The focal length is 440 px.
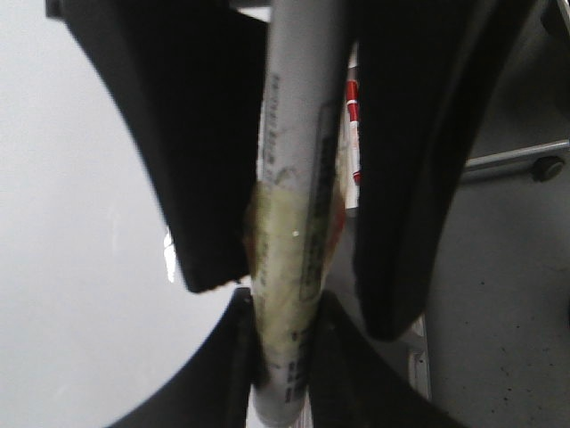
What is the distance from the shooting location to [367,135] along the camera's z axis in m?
0.075

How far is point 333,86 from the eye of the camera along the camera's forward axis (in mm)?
72

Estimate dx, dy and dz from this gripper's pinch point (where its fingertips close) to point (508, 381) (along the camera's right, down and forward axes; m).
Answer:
(0.466, 0.352, 0.807)

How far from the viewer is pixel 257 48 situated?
3.43 inches

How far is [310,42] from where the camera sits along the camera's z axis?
0.225ft

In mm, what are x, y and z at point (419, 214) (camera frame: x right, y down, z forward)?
(24, 3, 78)

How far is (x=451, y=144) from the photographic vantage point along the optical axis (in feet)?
0.218

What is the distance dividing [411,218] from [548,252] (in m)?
1.087

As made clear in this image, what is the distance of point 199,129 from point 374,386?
56 millimetres

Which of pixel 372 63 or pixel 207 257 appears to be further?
pixel 207 257

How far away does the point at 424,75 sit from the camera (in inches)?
2.55

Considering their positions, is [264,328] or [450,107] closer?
[450,107]

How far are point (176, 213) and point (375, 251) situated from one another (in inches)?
1.64

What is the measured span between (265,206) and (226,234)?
0.068 ft

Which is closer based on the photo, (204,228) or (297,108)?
(297,108)

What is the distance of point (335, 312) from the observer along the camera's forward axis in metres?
0.099

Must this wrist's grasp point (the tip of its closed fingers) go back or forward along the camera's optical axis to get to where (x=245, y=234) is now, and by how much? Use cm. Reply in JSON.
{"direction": "back", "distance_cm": 2.1}

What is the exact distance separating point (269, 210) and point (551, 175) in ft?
3.808

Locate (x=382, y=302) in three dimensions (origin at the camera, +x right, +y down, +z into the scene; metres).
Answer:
(0.019, 0.021, 0.086)

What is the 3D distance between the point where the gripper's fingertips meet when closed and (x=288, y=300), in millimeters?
32

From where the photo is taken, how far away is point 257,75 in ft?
0.291

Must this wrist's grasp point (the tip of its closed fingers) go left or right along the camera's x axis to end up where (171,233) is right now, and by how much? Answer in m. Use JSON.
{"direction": "left", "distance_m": 0.024}

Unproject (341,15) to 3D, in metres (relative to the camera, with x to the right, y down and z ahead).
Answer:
(0.009, -0.028, 0.068)

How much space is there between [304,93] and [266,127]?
10mm

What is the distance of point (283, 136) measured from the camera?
0.076 meters
